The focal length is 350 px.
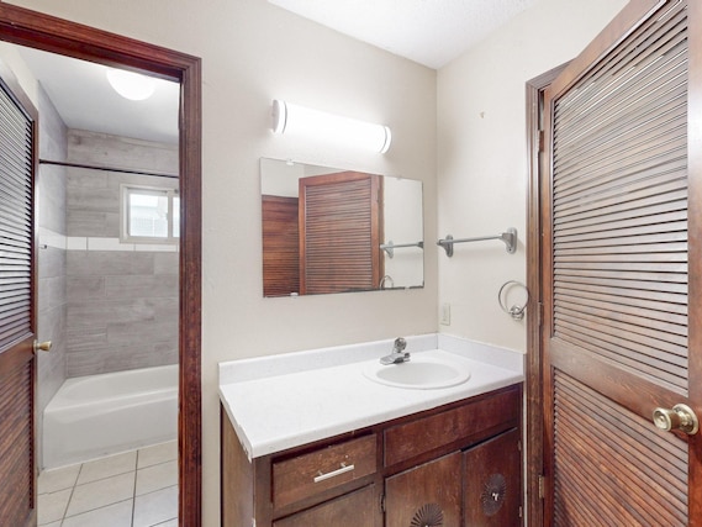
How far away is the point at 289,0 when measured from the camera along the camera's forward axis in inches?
57.4

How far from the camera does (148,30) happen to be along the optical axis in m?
1.27

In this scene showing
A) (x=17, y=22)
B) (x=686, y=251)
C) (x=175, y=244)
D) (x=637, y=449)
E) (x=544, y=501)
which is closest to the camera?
(x=686, y=251)

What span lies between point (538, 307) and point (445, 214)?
28.0 inches

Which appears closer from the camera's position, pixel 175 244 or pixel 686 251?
pixel 686 251

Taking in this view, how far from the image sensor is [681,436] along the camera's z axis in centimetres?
76

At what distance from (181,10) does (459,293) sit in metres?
1.70

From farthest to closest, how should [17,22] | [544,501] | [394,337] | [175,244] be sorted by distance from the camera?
[175,244] → [394,337] → [544,501] → [17,22]

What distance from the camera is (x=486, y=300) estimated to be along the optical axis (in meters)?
1.66

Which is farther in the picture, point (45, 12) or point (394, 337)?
point (394, 337)

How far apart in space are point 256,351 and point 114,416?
169 centimetres

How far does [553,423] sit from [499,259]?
0.70 metres

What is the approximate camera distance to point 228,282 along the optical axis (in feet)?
4.62

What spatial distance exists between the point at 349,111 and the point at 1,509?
209cm

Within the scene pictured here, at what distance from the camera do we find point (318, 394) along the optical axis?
1.28 meters

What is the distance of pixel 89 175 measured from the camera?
2909 mm

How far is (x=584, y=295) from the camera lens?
1123mm

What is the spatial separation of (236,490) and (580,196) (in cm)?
152

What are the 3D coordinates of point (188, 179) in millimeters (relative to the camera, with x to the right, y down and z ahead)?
(-608, -315, 1327)

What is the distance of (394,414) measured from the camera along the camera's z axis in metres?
1.13

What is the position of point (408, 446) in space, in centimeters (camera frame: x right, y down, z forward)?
(20, 62, 116)

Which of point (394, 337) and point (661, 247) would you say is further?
point (394, 337)

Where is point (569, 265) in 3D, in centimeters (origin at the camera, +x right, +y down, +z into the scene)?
(78, 1, 120)
